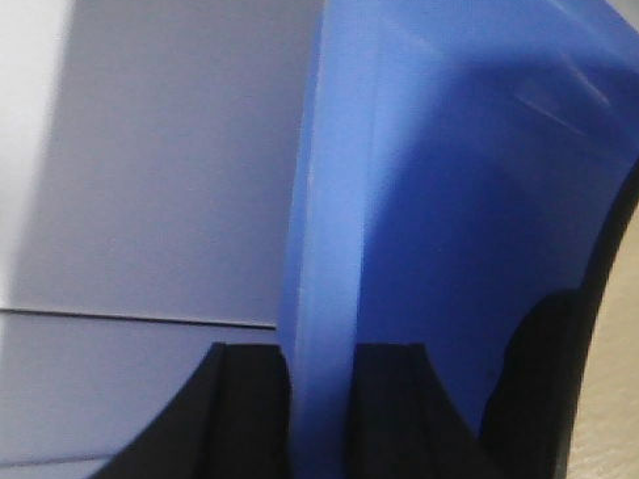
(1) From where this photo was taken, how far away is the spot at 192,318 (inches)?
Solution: It's about 8.4 in away.
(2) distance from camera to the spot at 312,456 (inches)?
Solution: Somewhere near 3.6 in.
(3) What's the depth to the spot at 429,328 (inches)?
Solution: Its depth is about 8.5 in.
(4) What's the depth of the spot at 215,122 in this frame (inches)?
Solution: That's 8.8 in.
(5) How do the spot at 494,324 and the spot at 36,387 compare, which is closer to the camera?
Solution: Should be the spot at 36,387.
